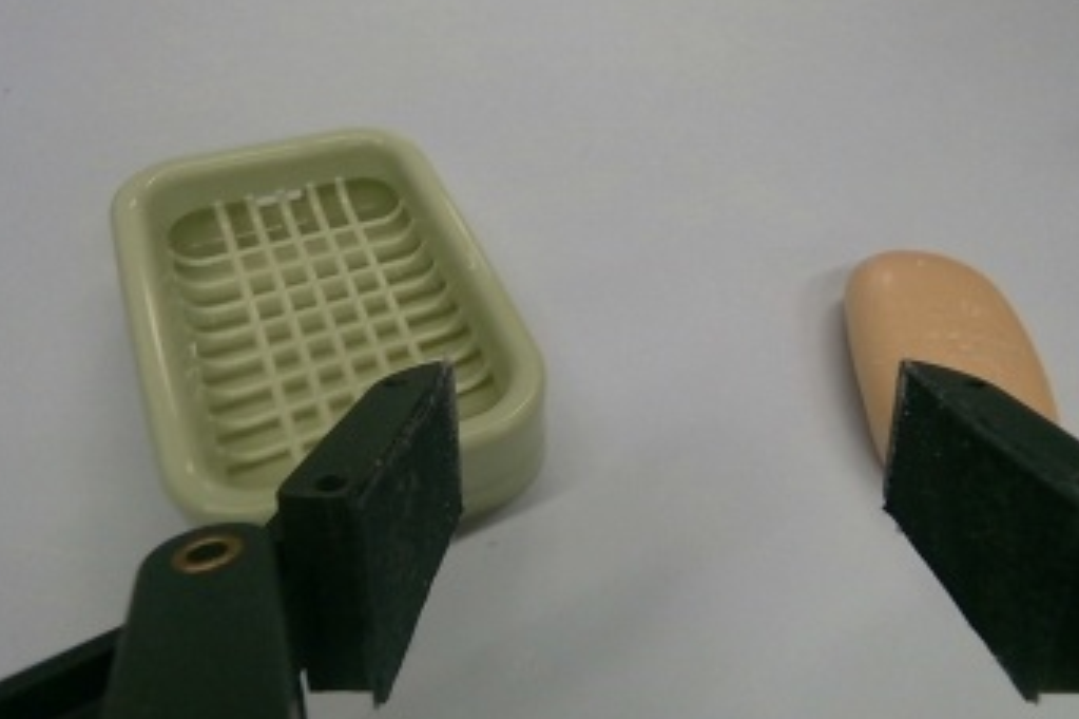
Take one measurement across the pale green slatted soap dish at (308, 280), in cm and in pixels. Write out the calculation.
Real size ~ 8.5 cm
Edges: (141, 370), (511, 304)
Size in the image = sqrt((511 - 141)**2 + (370 - 304)**2) = 376 px
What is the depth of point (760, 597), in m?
0.170
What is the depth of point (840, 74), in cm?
34.1
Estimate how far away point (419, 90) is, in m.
0.284
